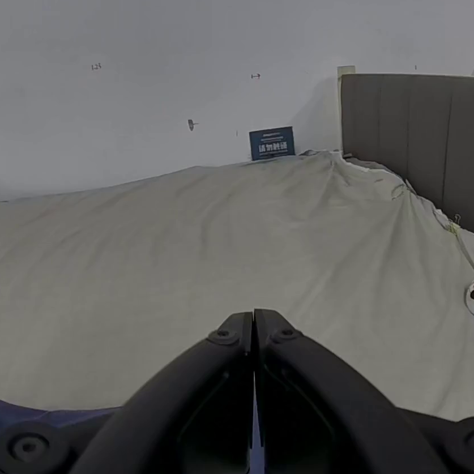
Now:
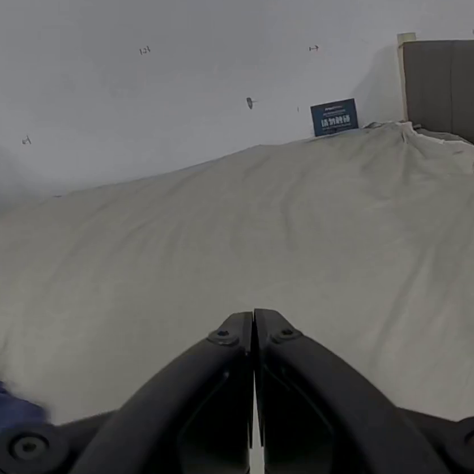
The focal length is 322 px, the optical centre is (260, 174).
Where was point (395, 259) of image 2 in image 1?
[296, 275]
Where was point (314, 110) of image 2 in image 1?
[253, 135]
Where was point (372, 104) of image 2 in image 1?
[310, 132]
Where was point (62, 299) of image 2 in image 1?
out of view
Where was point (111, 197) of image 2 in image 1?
[52, 206]
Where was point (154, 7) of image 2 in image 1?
[109, 26]
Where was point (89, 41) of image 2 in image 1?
[46, 53]
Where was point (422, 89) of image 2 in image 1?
[355, 120]
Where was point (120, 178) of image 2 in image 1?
[64, 189]
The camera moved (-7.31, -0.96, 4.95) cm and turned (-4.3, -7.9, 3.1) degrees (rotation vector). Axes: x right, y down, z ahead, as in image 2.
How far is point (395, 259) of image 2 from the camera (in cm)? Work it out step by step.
In image 1: (296, 275)
Lens distortion: too large to triangulate
Depth: about 46.7 cm
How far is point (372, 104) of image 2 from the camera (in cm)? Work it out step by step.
In image 1: (310, 132)
Lens distortion: too large to triangulate
Depth: about 119.5 cm
